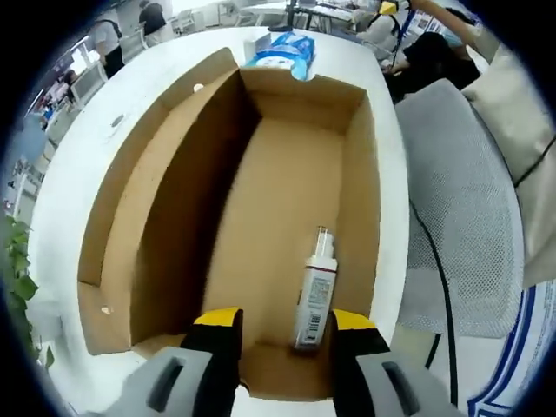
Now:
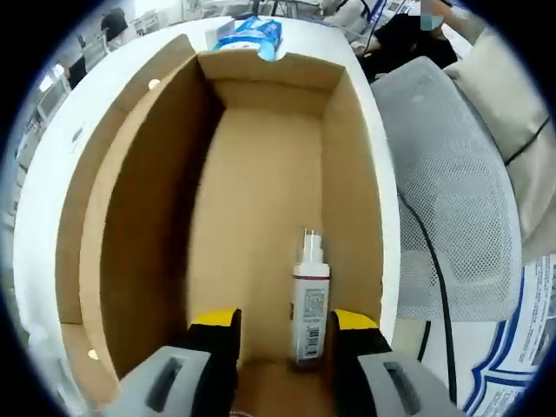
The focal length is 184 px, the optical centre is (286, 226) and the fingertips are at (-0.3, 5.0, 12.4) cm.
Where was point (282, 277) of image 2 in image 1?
[295, 268]
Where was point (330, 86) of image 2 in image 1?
[353, 107]
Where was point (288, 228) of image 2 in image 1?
[306, 227]
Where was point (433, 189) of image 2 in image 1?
[445, 205]
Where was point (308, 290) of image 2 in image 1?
[316, 279]
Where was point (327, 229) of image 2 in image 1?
[340, 230]
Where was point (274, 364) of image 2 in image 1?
[276, 347]
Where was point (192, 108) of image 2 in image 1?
[232, 114]
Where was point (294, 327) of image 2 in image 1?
[299, 311]
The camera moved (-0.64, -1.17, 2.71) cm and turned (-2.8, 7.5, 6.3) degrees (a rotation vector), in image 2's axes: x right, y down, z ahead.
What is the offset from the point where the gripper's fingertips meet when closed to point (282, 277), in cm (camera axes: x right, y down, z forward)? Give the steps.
Same point in image 1: (295, 268)
Lens distortion: small
Without the rotation = (295, 268) rotated by (2.8, -7.5, -6.3) degrees = (275, 259)
Shift in y = 259 − 277 = -18 px
Pixels from centre = 259 − 226 = 33 px
Depth = (focal length × move down − pixels from centre × move ahead) / shift = (184 × (-1.17) − 33 × 2.71) / (-18) = (-215.28 − 89.43) / (-18) = -304.71 / (-18) = 16.9 cm
Right of the camera ≈ -0.4 cm
Down from the camera ≈ 4.9 cm
Offset = (right, down, depth) − fingertips = (-0.4, 4.9, 16.9) − (-0.3, 5.0, 12.4) = (-0.1, -0.1, 4.5) cm
Is that point where the fingertips would close? no
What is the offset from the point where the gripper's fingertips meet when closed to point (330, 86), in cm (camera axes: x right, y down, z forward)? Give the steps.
Same point in image 1: (353, 107)
Lens distortion: too large to triangulate
Estimated depth ≈ 15.1 cm
Right of the camera ≈ 4.7 cm
Down from the camera ≈ -15.1 cm
Offset = (right, down, depth) − fingertips = (4.7, -15.1, 15.1) − (-0.3, 5.0, 12.4) = (5.0, -20.1, 2.7) cm
Is that point where the fingertips would close? no
